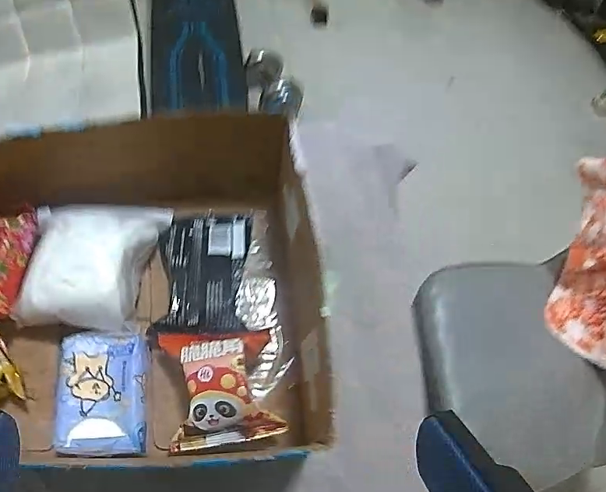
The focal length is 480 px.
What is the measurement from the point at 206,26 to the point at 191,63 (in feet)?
0.529

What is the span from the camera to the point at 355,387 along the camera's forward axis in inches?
15.18

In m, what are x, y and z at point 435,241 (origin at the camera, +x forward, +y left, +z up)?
(1.291, -0.361, 0.014)

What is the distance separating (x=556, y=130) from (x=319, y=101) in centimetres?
91.6

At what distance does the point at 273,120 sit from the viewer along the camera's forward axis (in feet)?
1.212

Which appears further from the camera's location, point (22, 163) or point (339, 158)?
point (339, 158)

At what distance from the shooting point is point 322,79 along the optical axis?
1.552 meters

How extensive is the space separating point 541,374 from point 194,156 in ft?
2.159

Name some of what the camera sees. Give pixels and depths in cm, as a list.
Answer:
- orange panda packet [220,395]: 32.0 cm

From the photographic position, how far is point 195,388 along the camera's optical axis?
0.321 m

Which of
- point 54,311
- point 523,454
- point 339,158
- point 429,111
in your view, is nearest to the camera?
point 54,311

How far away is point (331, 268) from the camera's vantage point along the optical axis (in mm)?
435

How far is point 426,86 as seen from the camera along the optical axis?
1.609 m

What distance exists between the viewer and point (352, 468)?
1.155ft

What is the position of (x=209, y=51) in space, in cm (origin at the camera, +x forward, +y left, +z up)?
(137.9, 26.4, 59.6)

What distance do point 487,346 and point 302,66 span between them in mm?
1172

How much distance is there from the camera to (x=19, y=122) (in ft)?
2.735
